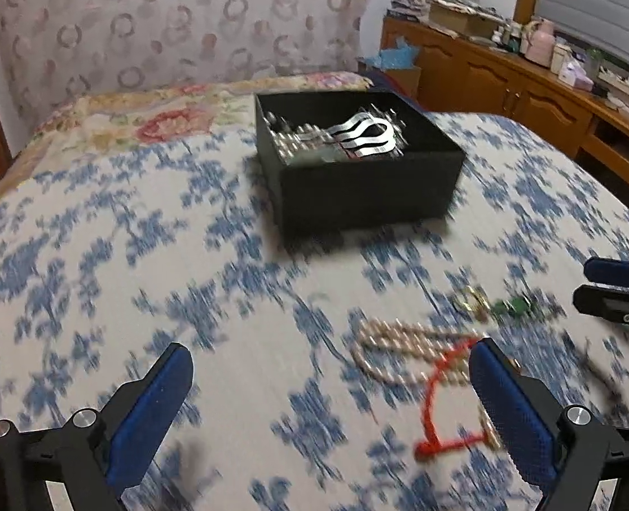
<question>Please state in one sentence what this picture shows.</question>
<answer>The picture shows gripper fingers above a floral cloth on which jewellery and an open dark container of silvery items have been placed.</answer>
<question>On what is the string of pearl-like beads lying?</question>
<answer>The string of beads is lying on the white fabric with a blue floral pattern.</answer>
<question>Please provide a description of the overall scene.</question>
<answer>An open black container holding shiny silvery items rests on a white cloth with blue flowers, and beaded jewellery and a red cord lie nearby. Dark gripper fingers with blue pads enter from the left and right edges. In the background are a patterned wall or curtain and a wooden cabinet with assorted items on top.</answer>
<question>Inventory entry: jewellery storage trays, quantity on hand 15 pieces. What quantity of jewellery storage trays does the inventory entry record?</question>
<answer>The inventory entry records 15 pieces.</answer>
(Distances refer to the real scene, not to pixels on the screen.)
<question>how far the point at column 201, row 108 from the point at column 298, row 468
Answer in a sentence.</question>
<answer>In the real scene, the point at column 201, row 108 and the point at column 298, row 468 are separated by 1.185m, point to point.</answer>
